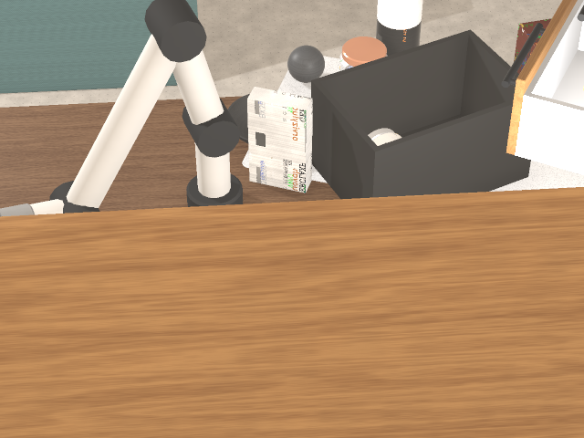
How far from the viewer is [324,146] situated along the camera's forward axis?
7.017ft

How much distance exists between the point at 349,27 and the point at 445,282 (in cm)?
255.2

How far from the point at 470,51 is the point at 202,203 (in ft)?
1.703

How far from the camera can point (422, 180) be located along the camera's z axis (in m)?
2.063

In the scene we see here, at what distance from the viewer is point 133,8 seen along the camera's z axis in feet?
11.917

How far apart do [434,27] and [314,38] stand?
37.1cm

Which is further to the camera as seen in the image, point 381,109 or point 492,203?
point 381,109

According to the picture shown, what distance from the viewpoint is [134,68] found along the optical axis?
1919mm

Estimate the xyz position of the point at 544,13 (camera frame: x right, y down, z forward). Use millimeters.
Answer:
(777, -634, 4092)

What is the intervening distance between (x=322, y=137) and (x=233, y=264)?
64.7 centimetres

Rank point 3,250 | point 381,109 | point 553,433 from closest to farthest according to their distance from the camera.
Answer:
point 3,250 → point 553,433 → point 381,109

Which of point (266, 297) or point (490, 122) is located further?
point (490, 122)

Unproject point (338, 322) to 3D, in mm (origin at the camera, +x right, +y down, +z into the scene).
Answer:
(57, 125, 1603)

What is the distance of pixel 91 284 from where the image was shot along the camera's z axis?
1.528 m

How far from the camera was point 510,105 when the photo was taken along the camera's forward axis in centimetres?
205.3

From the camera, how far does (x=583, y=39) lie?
6.442 feet

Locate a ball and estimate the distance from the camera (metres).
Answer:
[306, 64], 2.330 metres

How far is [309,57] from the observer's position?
2.331 m
